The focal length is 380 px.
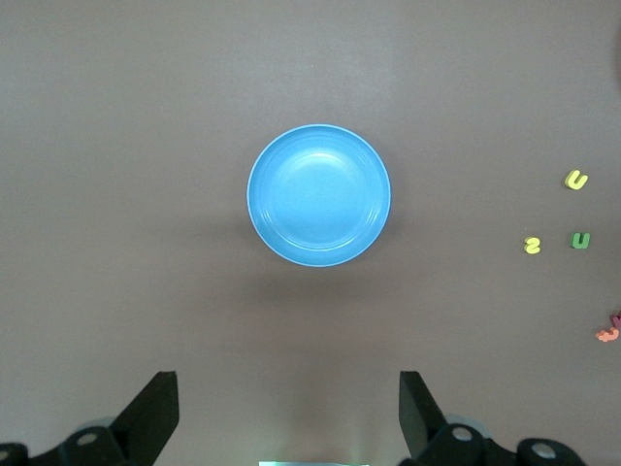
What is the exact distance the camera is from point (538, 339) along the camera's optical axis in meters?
0.596

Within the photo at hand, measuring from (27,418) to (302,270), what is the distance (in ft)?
1.768

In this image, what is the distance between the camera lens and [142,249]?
1.832 ft

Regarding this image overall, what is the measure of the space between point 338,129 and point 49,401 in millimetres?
644

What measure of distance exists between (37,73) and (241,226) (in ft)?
1.105

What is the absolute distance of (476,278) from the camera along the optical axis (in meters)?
0.569

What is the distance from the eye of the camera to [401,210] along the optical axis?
0.543m

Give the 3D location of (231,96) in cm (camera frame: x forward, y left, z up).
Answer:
(50.6, 11.1, 19.0)

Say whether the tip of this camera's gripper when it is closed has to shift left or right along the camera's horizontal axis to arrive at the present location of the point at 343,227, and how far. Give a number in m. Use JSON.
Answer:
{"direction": "right", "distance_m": 0.053}

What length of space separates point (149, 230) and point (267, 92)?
0.261 metres

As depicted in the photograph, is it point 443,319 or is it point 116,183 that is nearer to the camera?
point 116,183

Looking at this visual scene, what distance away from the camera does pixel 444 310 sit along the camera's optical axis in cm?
58.2

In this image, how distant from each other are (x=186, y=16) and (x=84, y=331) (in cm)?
49.2

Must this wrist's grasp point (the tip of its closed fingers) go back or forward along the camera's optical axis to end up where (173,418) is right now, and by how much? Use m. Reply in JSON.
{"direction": "back", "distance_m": 0.018}

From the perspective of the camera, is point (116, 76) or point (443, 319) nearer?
point (116, 76)

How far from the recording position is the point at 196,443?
0.648 metres

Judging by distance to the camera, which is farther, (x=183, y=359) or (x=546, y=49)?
(x=183, y=359)

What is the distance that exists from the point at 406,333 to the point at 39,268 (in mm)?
573

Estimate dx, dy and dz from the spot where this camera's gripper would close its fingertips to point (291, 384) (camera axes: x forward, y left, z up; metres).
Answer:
(0.452, 0.026, -0.180)

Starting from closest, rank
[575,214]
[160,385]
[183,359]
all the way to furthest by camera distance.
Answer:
[160,385] → [575,214] → [183,359]

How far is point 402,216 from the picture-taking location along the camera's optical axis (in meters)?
0.546

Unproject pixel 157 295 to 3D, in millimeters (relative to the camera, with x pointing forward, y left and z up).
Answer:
(577, 240, -90)

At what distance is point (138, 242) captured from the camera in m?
0.556

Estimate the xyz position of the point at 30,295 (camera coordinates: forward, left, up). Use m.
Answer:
(0.577, 0.438, -0.090)

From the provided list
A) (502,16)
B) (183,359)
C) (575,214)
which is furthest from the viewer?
(183,359)

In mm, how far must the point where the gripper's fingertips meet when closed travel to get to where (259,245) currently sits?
401

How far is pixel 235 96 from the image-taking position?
506 millimetres
